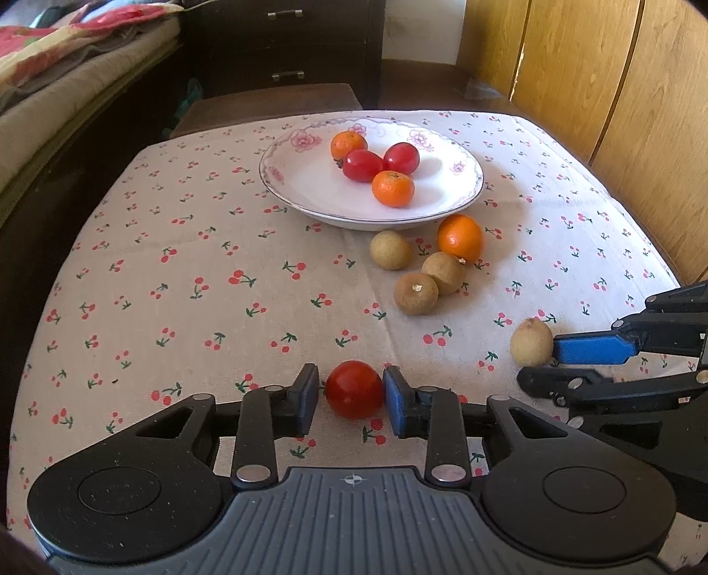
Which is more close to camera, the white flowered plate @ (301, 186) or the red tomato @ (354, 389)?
The red tomato.
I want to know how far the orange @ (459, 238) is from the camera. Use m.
0.207 m.
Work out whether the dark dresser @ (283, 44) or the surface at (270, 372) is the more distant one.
The dark dresser @ (283, 44).
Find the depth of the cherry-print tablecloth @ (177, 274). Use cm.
21.0 cm.
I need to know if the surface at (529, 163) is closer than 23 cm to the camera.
No.
